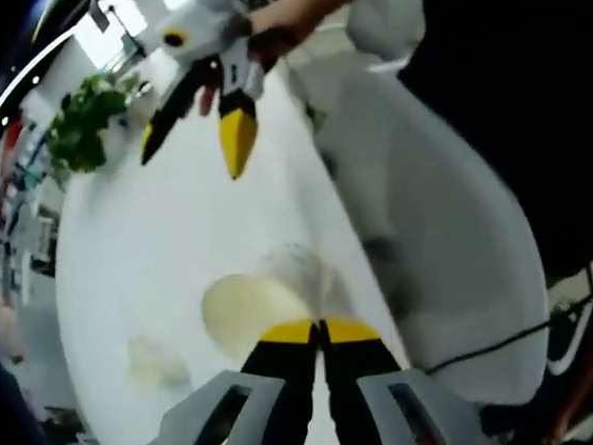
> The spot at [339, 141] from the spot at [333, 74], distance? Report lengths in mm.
836 mm
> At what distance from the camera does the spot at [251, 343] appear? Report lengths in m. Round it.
0.10 m
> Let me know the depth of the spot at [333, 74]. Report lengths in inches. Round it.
35 in
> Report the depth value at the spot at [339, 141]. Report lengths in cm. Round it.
32 cm
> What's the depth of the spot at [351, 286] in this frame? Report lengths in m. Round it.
0.28 m
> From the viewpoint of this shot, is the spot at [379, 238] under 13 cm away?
no
